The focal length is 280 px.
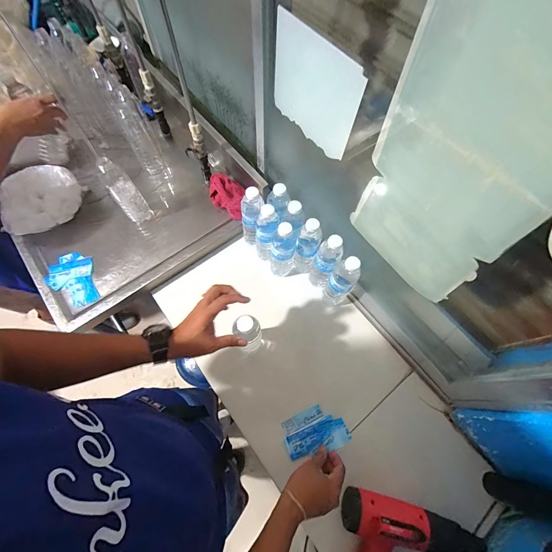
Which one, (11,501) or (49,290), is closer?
(11,501)

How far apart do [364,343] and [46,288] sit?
2.631 feet

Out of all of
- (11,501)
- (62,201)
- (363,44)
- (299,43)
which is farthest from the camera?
(62,201)

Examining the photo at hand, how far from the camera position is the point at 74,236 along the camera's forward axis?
784mm

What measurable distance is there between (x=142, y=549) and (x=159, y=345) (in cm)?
26.4

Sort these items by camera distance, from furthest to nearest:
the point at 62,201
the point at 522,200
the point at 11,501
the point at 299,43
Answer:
the point at 62,201 → the point at 299,43 → the point at 522,200 → the point at 11,501

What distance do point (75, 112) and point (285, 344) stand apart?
3.178 ft

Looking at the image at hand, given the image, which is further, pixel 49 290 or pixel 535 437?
pixel 49 290

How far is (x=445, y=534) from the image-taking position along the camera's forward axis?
1.770ft

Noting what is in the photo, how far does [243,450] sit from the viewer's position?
4.196 ft

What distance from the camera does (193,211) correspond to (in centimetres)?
82.2

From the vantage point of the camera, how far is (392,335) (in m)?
0.72

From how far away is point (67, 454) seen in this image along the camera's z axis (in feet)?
0.78

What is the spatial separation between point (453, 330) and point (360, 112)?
2.036ft

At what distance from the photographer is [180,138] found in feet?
3.19

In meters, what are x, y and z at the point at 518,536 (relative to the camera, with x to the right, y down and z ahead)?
(0.452, 0.486, 0.527)

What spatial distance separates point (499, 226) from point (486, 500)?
0.62m

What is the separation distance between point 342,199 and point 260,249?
0.24m

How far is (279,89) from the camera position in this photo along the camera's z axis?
0.55m

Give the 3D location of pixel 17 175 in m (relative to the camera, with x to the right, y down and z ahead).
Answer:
(-0.676, -0.262, 0.739)

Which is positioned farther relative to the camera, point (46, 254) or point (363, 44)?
point (46, 254)

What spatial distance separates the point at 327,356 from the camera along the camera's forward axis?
0.72 meters

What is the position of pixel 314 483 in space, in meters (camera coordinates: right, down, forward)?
(0.069, 0.375, 0.512)
